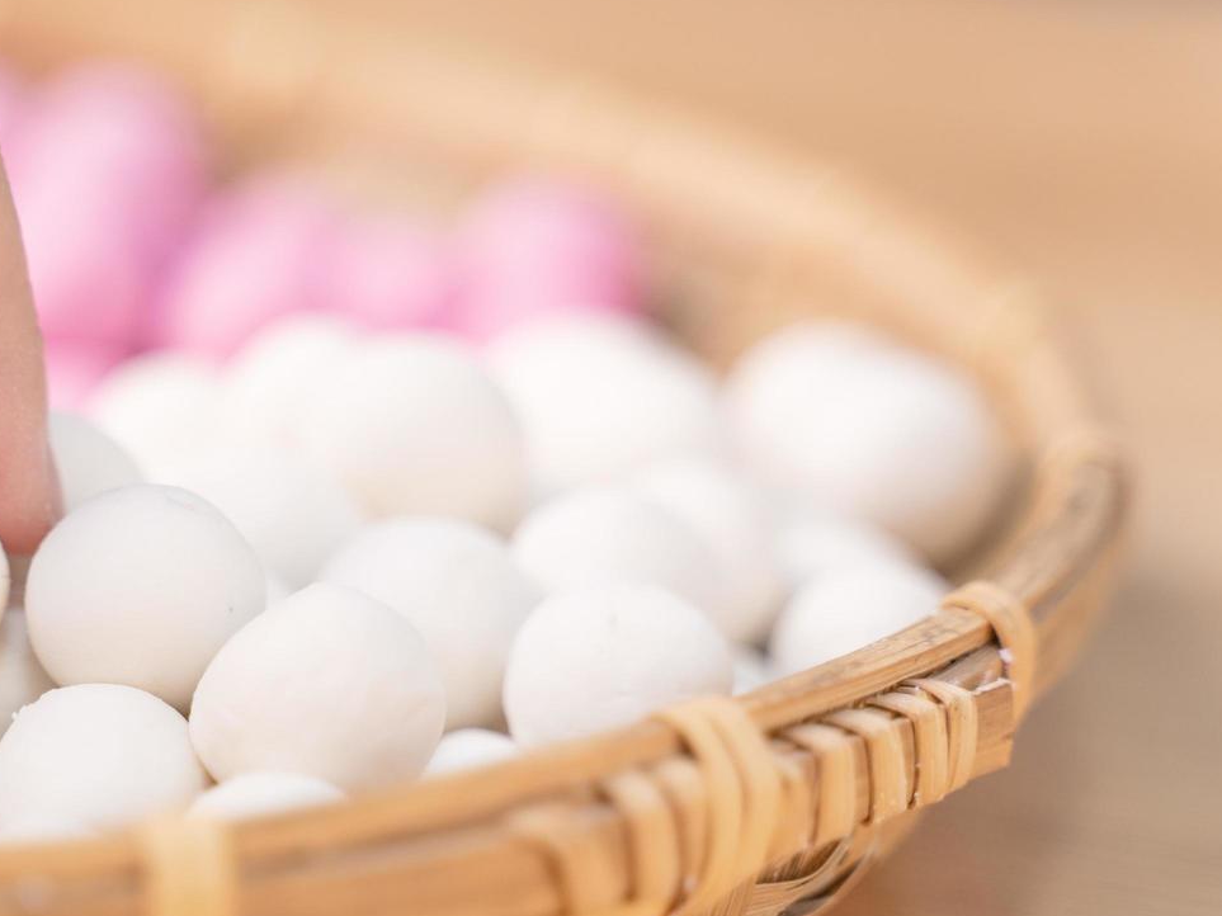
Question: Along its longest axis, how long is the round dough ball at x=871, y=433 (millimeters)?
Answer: Around 22 mm long.

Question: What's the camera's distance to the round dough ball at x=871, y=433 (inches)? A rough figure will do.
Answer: It's about 8 in away.

